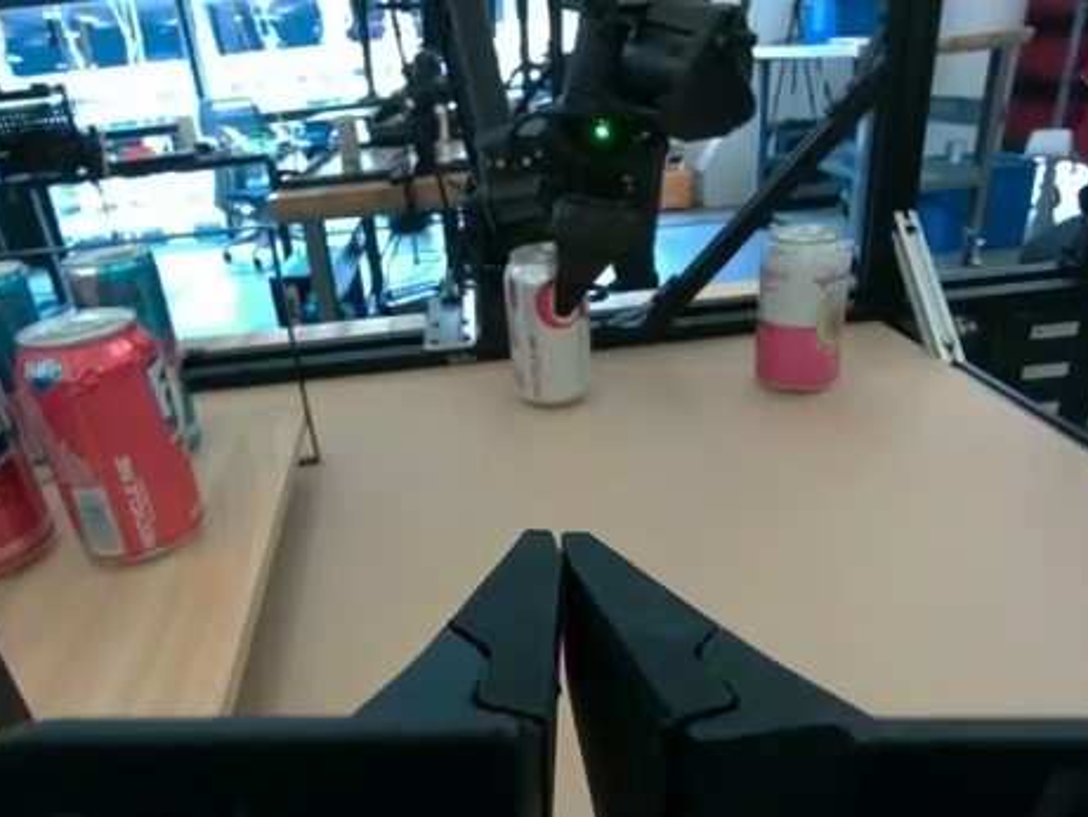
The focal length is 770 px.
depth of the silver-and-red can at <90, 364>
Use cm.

The depth is 34.6 centimetres.

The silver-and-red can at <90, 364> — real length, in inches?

I'd say 4.9 inches.

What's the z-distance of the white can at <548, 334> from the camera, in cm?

Looks like 60.5 centimetres.

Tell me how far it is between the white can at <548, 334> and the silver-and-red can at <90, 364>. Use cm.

That's roughly 34.9 centimetres.

